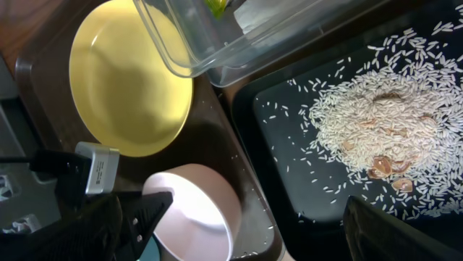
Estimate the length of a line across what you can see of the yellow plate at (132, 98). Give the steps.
Real span ≈ 18.2 cm
Opposite edges: (80, 26), (169, 143)
Span in the image = √((169 - 80)² + (143 - 26)²) = 147 px
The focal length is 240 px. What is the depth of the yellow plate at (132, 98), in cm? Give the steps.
Distance from the camera = focal length × real span / span in the image = 240 × 18.2 / 147 = 29.7 cm
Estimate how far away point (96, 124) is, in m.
0.32
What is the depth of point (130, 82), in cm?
30.0
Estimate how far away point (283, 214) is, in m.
0.26
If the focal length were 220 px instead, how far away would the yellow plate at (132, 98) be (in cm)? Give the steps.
Distance from the camera = focal length × real span / span in the image = 220 × 18.2 / 147 = 27.2 cm
